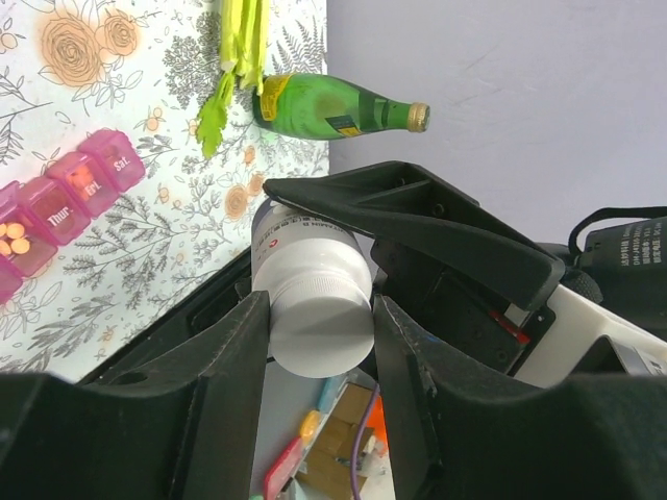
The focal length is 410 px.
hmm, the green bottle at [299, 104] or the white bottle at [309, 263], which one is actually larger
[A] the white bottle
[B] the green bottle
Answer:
[B] the green bottle
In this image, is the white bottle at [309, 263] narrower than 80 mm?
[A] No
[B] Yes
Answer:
[B] Yes
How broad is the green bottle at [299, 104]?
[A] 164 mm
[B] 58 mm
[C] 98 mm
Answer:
[B] 58 mm
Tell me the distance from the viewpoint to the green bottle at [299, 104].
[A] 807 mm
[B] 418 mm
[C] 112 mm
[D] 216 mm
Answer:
[B] 418 mm
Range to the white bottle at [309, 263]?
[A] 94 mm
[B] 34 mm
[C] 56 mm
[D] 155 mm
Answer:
[D] 155 mm
